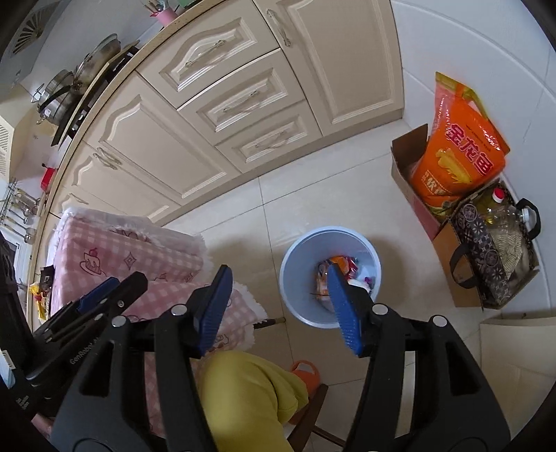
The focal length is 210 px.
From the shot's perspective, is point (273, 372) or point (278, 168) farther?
point (278, 168)

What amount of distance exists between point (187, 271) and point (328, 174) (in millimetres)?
688

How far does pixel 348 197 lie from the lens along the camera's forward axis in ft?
2.67

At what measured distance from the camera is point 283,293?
0.50 metres

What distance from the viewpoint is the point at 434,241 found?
56.7 centimetres

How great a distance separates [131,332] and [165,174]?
37.75 inches

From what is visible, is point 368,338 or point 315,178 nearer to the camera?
point 368,338

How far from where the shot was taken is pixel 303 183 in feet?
3.04

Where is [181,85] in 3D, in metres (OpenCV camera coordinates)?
(-0.314, -0.412, 0.543)

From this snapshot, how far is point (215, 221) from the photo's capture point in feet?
3.46

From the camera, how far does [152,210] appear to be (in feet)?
3.53

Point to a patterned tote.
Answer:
(493, 250)

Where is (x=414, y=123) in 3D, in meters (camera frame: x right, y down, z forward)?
(0.585, -0.394, 0.737)

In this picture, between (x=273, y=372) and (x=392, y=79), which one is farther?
(x=392, y=79)

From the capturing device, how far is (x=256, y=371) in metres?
0.26

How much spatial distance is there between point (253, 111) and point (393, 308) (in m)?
0.83

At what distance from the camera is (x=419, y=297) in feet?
1.84

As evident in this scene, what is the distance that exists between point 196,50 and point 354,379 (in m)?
1.15
